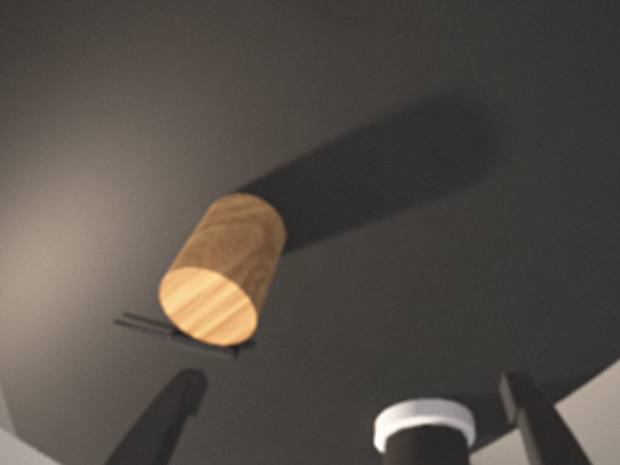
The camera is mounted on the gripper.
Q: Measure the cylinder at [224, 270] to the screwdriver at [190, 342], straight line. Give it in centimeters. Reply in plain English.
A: The vector from the cylinder at [224, 270] to the screwdriver at [190, 342] has a length of 15.0 cm.
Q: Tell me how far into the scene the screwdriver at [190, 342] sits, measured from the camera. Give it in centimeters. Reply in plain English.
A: Judging by eye, the screwdriver at [190, 342] is 30.4 cm from the camera.
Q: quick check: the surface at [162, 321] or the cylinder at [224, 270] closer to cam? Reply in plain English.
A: From the camera's viewpoint, the closer of the surface at [162, 321] and the cylinder at [224, 270] is the cylinder at [224, 270].
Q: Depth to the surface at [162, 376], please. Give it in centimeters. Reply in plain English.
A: Relative to the camera, the surface at [162, 376] sits at a depth of 35.8 cm.
